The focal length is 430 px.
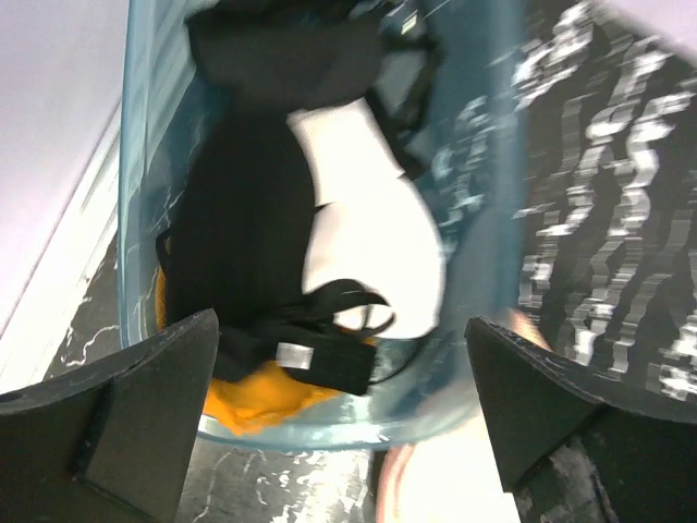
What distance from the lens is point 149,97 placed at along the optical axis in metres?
0.27

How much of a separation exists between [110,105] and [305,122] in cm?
16.7

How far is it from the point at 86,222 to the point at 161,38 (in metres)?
0.15

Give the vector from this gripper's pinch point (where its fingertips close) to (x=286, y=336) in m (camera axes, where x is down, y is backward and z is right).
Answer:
(0.029, -0.143, -0.041)

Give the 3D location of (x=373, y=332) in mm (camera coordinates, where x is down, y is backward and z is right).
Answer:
(49, -312, 17)

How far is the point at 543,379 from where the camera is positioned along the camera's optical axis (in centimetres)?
9.3

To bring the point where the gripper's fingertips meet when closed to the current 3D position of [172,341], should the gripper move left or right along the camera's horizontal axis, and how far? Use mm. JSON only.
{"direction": "left", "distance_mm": 43}

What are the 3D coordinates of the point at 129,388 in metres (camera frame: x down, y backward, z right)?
(0.025, -0.087, -0.045)

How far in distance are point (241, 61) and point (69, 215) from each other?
18.3 centimetres

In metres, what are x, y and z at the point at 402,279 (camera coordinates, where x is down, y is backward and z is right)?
(0.010, -0.316, 0.039)

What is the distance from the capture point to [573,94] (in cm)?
36.7

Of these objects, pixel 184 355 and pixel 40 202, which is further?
pixel 40 202

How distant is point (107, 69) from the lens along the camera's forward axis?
32.9 cm

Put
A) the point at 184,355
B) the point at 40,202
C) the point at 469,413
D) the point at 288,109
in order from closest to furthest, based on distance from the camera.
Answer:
the point at 184,355, the point at 469,413, the point at 288,109, the point at 40,202

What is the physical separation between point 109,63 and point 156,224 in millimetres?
141

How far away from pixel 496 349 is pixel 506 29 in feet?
1.12

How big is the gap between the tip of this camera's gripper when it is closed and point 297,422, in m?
0.15

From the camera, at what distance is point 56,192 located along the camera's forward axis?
13.00 inches

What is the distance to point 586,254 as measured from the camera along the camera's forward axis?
36.8 cm

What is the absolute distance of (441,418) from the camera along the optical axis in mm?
279

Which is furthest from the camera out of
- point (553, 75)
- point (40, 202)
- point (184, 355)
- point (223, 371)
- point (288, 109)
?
point (553, 75)

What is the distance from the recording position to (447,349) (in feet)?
1.17

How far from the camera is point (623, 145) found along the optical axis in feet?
1.22

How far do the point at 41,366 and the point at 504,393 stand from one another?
0.36m

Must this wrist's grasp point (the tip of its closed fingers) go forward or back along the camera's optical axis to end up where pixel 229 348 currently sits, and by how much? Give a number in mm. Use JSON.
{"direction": "forward", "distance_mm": 118}

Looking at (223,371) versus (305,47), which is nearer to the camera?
(223,371)

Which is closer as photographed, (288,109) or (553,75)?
(288,109)
